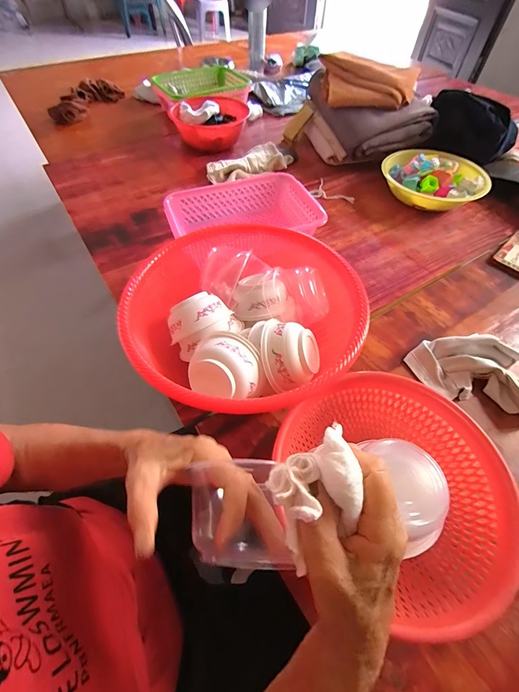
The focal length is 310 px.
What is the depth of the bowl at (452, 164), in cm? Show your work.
Edge pixels: (381, 173), (491, 187)
True size ~ 28.4 cm
Size in pixels = sqrt((491 - 381)**2 + (187 - 173)**2) = 111 px
Distance from the camera = focal length * true size / size in pixels = 310 * 28.4 / 111 = 79.3 cm
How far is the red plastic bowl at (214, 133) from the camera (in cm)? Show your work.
Edge pixels: (169, 115), (248, 115)
True size ~ 24.5 cm
Size in pixels = 248 - 169 = 79 px
Distance from the camera = focal length * true size / size in pixels = 310 * 24.5 / 79 = 96.1 cm
